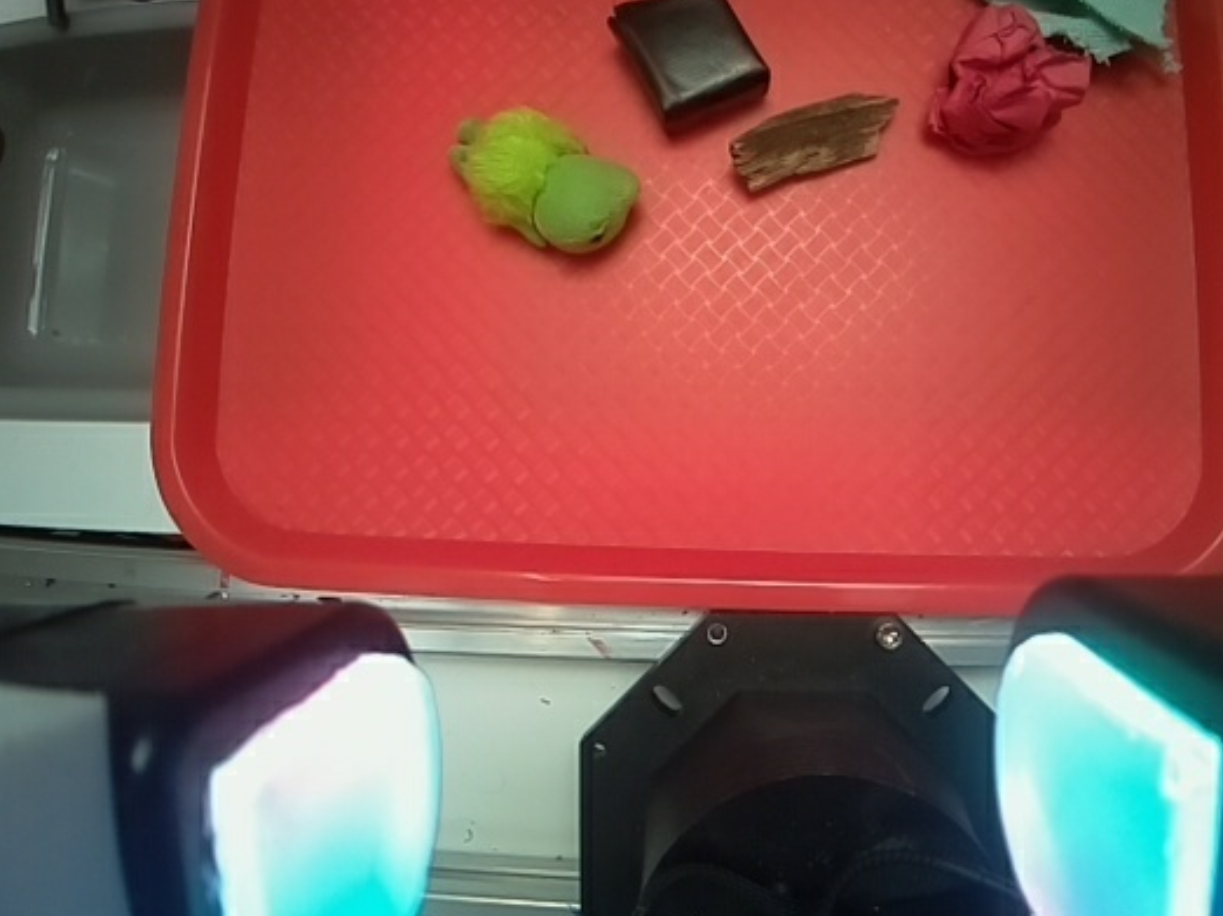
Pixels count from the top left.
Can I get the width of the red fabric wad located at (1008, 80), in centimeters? Around 4.4 centimeters across.
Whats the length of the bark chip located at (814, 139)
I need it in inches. Around 2.6 inches, longest side.
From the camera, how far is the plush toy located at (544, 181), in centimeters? Roughly 27.1 centimeters.
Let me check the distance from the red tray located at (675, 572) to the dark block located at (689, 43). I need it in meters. Close to 0.192 meters.
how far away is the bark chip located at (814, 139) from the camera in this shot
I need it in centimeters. Maybe 29.2 centimeters.
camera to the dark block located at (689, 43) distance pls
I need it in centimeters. That's 28.1 centimeters.
